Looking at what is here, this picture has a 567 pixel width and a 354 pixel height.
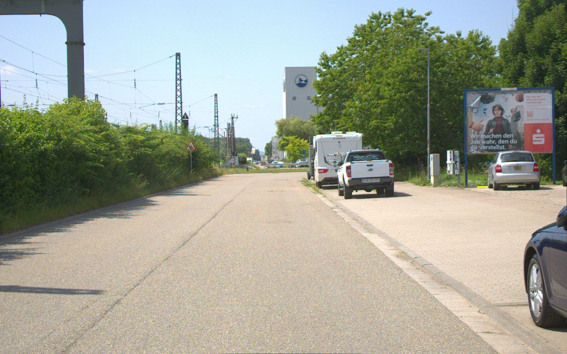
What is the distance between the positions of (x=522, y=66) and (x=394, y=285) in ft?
132

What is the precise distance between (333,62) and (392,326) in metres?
52.5

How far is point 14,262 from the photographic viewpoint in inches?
570

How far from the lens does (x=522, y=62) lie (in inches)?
1975

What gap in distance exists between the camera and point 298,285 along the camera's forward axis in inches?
476

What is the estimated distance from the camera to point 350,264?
1454 centimetres

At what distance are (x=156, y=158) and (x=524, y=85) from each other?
19239mm

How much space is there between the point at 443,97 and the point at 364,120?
4.87 metres

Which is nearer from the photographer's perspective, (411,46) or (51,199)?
(51,199)

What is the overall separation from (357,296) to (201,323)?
2468 mm

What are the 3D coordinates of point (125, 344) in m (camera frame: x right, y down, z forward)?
(-1.27, 1.38, 8.23)

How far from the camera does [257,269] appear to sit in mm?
13838

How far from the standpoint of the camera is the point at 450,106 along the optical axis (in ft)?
190

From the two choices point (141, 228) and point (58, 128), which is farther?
point (58, 128)

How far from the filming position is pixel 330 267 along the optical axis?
1408 centimetres

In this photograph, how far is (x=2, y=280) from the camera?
40.8 feet

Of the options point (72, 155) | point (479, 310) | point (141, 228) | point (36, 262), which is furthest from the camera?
point (72, 155)

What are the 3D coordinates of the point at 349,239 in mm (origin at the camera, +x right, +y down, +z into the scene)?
(1255, 1224, 18814)

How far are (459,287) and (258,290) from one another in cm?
232

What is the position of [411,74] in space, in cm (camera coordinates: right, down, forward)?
(705, -534, 5503)

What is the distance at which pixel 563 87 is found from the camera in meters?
42.8

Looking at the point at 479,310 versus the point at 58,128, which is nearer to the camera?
the point at 479,310

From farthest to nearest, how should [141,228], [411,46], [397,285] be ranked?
1. [411,46]
2. [141,228]
3. [397,285]
